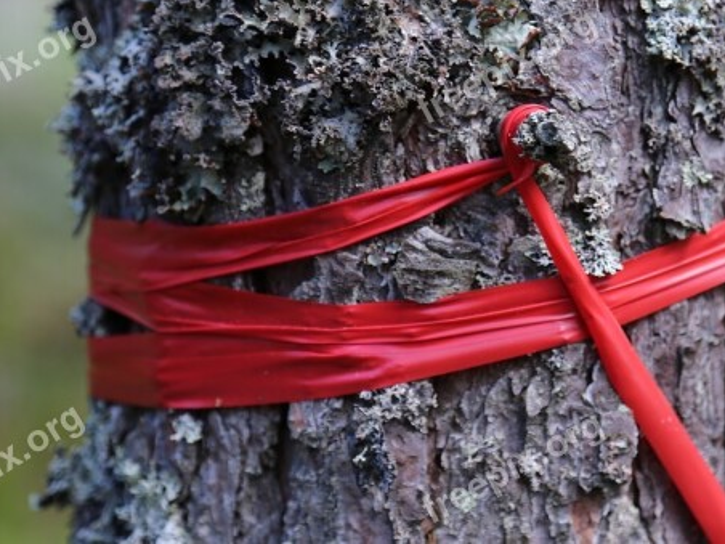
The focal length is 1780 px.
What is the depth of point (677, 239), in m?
0.545
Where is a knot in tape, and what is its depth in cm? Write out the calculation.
Position in the image: (517, 151)
Edges: (512, 190), (522, 105)
Span in pixels = √((522 − 512)² + (190 − 105)²) = 86 px
Actual span ≈ 2.5 cm
Depth = focal length × actual span ÷ span in pixels = 1780 × 2.5 ÷ 86 = 51.7 cm
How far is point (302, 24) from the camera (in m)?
0.513
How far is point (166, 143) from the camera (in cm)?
52.9
